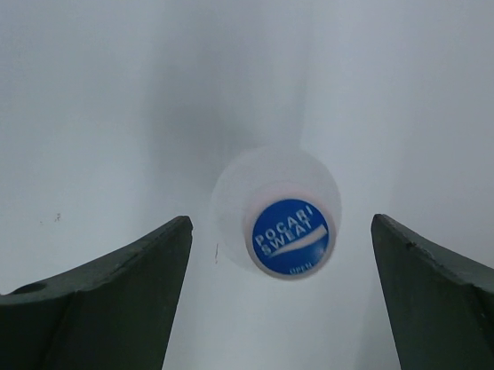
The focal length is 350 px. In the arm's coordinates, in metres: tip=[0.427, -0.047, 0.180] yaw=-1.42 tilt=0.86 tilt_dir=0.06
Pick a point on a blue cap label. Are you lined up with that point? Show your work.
Blue cap label: pixel (290, 232)
Spot straight below the gripper: (280, 222)
Error right in the picture ≈ -0.001 m
Error up in the picture ≈ 0.003 m
Picture right, in the arm's axes = (cos(yaw), sin(yaw)) = (cos(-1.42), sin(-1.42)) = (0.150, -0.989)
Picture up, in the arm's axes = (-sin(yaw), cos(yaw)) = (0.989, 0.150)
Move = error right × picture right + error up × picture up = -0.001 × (0.150, -0.989) + 0.003 × (0.989, 0.150) = (0.003, 0.001) m
Goal = tip + move = (0.427, -0.047) + (0.003, 0.001) = (0.430, -0.046) m
Length of the move = √(0.003² + 0.001²) = 0.003 m
Lined up (within 0.02 m)? 0.003 < 0.02, so yes
